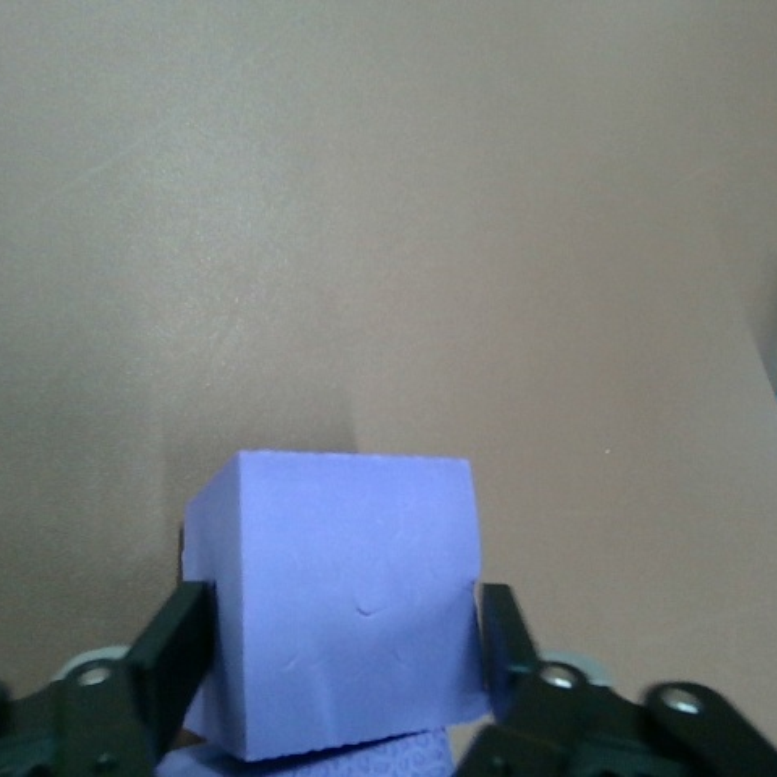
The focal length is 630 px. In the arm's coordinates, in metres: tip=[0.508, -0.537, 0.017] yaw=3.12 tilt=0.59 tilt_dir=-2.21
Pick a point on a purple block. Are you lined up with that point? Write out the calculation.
Purple block: pixel (416, 753)
Going straight down, the gripper lands at: (344, 632)
Gap right in the image ≈ 0.005 m
Gap up in the image ≈ -0.024 m
Image right, in the arm's axes = (cos(yaw), sin(yaw)) = (cos(3.12), sin(3.12)) = (-1.000, 0.022)
Image up, in the arm's axes = (-sin(yaw), cos(yaw)) = (-0.022, -1.000)
Move = gap right · image right + gap up · image up = 0.005 · (-1.000, 0.022) + (-0.024) · (-0.022, -1.000) = (-0.004, 0.024) m
Goal = tip + move = (0.508, -0.537) + (-0.004, 0.024) = (0.504, -0.513) m
Length of the move = √((-0.004)² + 0.024²) = 0.024 m
Lined up (within 0.02 m)? 0.024 ≥ 0.02, so no
